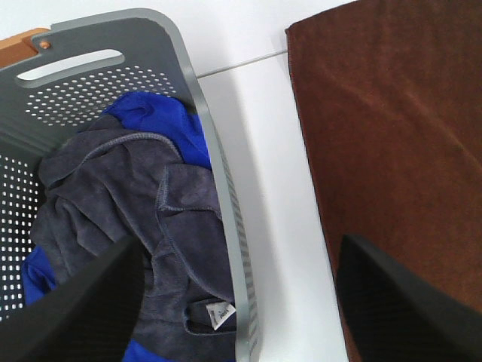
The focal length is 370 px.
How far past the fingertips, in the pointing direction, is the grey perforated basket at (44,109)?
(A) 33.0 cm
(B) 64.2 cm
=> A
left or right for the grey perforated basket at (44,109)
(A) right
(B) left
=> B
